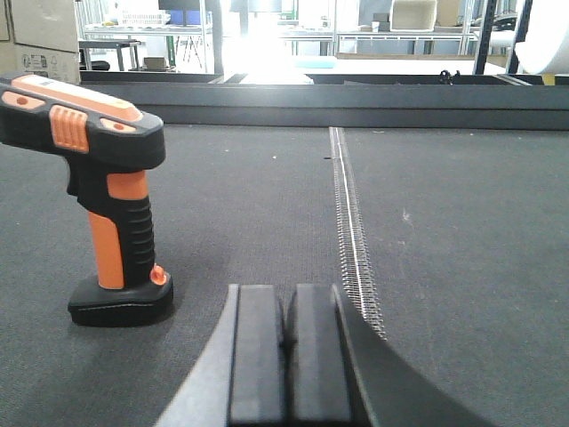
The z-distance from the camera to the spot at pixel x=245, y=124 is 92.8 cm.
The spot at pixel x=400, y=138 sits 83.2 cm from the camera.
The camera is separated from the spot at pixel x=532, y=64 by 141.0 cm.
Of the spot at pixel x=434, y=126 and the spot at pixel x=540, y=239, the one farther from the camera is the spot at pixel x=434, y=126.
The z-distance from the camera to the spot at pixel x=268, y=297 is 10.4 cm.
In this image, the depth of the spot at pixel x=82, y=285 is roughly 35.4 cm.
